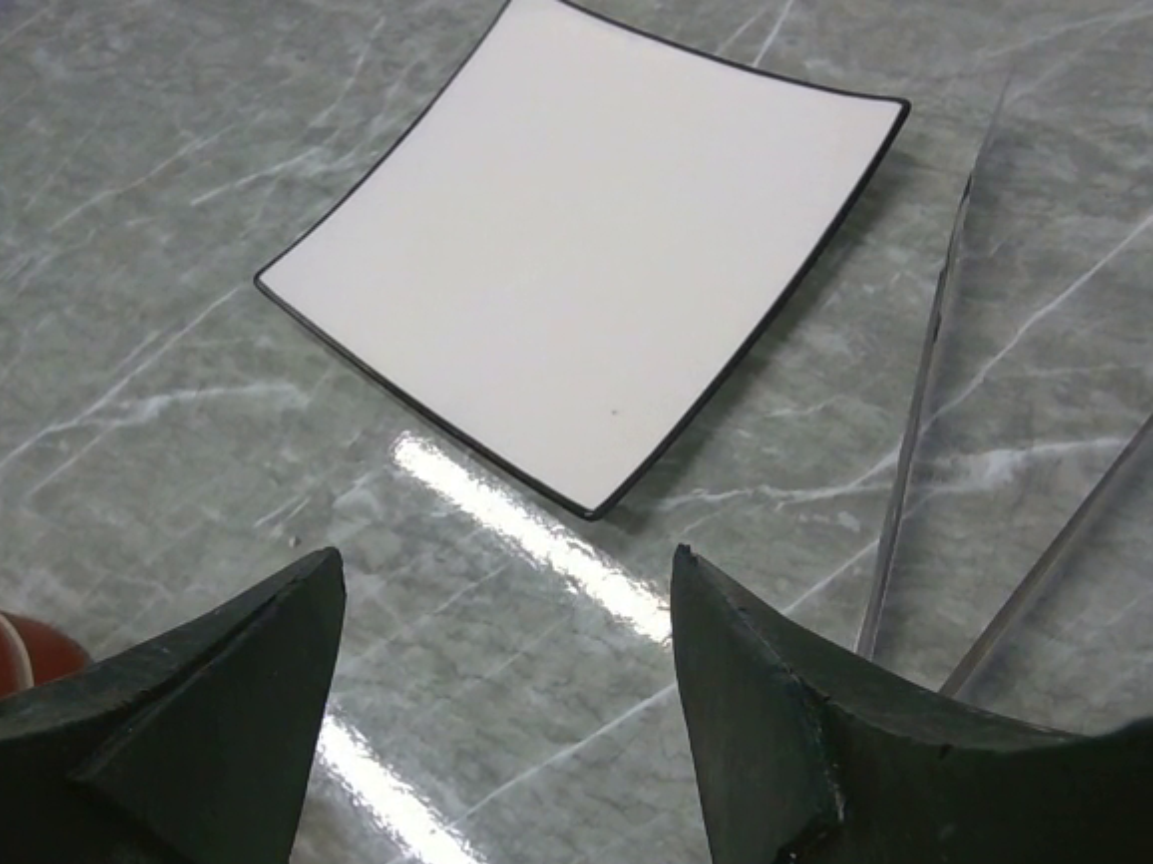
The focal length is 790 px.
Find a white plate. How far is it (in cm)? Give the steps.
Position in the image: (595, 262)
Edge pixels: (422, 414), (707, 54)
Size in pixels = √((707 - 422)² + (414 - 54)²) = 459 px
Physical size ≈ 21.3 cm
Depth = focal length × physical size / size in pixels = 790 × 21.3 / 459 = 36.7 cm
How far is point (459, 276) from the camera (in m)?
0.357
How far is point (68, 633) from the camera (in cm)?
36.4
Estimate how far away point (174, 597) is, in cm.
35.5
